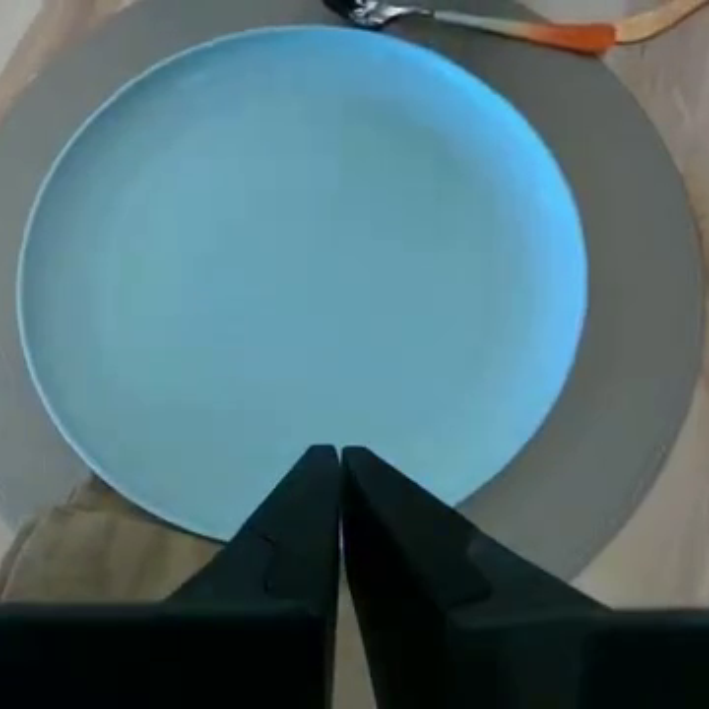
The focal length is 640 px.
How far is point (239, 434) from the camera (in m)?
0.287
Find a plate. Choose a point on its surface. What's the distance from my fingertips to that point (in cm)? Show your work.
Where the fingertips would meet: pixel (340, 471), depth ≈ 11.0 cm
Plate: pixel (304, 274), depth ≈ 30.9 cm
Ahead = object depth − fingertip depth = 30.9 − 11.0 = 19.9 cm
Right of the fingertips ≈ 0.1 cm
Down from the fingertips ≈ -6.0 cm
Distance = √(ahead² + right² + down²) = √(19.9² + 0.1² + (-6.0)²) = 20.8 cm
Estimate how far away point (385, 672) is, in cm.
7.8
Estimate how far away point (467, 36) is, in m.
0.348
